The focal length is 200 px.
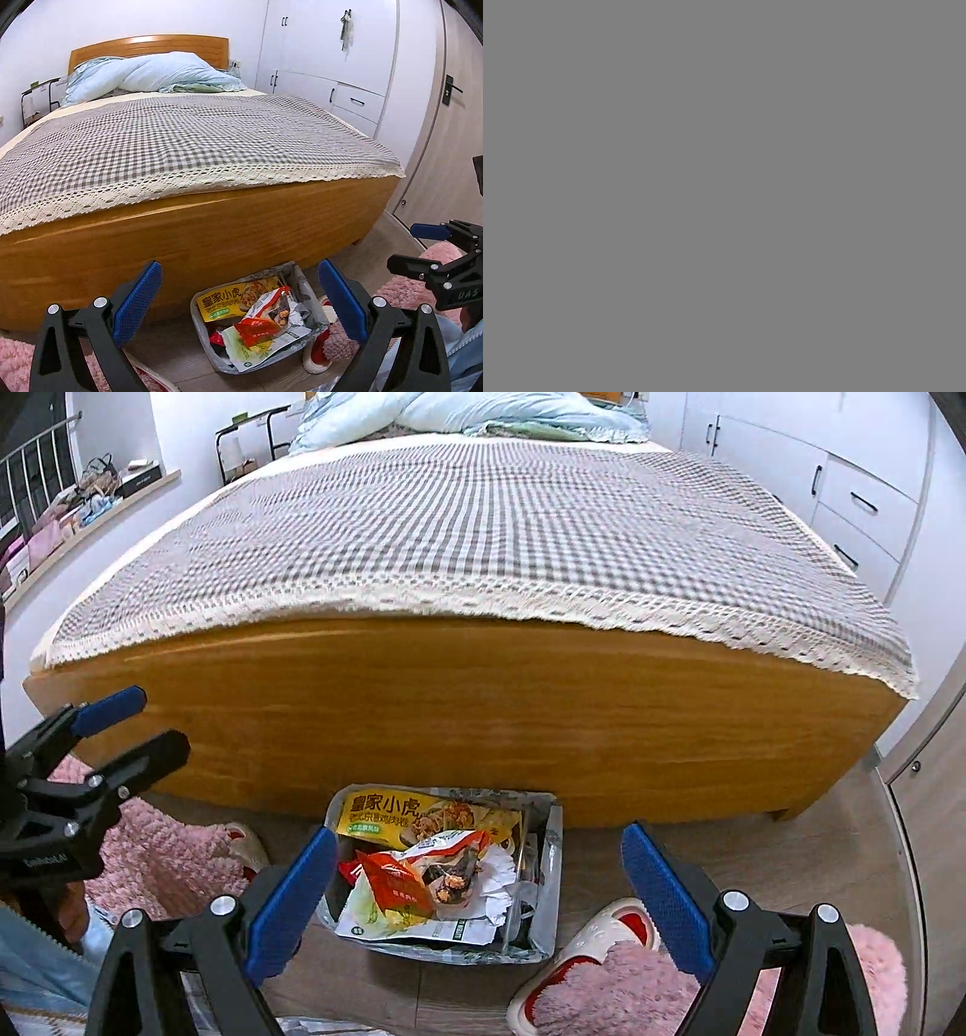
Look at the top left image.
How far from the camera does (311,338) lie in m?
0.303

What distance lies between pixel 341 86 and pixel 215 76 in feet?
3.049

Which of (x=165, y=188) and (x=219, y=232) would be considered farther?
(x=219, y=232)

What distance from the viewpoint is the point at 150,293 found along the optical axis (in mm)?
99

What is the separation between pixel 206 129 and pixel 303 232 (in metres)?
0.307

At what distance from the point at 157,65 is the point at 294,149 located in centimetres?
126.5

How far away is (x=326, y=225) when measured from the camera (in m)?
0.452

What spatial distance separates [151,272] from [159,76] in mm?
1363

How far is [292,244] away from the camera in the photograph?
1.381 feet

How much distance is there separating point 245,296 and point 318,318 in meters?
0.177

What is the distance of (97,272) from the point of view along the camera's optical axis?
0.212 meters

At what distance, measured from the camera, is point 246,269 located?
39.6 cm

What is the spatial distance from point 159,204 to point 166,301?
0.239 metres

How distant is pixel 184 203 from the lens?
0.232 metres

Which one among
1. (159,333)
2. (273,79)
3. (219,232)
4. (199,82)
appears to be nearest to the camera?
(219,232)

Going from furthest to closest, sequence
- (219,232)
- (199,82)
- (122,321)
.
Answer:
1. (199,82)
2. (219,232)
3. (122,321)

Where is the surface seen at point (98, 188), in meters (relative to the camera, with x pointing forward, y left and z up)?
(0.194, 0.174, 0.013)

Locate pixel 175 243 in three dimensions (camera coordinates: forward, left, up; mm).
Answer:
(254, 91, -66)

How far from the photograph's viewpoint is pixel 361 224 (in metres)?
0.629

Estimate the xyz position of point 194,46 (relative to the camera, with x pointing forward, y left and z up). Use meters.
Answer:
(1.578, 0.481, 1.586)

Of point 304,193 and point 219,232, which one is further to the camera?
point 304,193

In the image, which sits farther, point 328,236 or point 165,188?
point 328,236

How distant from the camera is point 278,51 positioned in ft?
5.449
